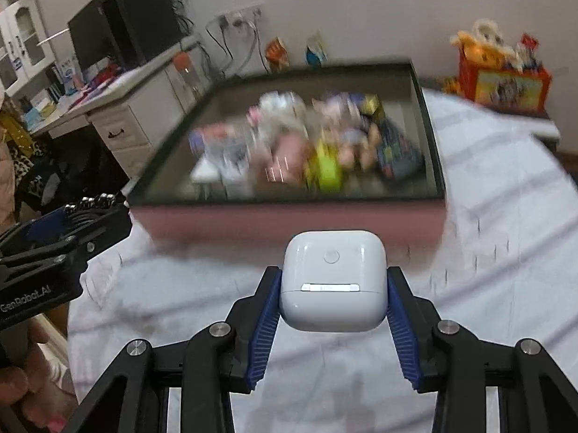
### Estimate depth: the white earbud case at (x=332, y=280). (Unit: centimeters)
About 10.4cm

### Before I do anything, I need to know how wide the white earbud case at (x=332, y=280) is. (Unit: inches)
About 1.6in

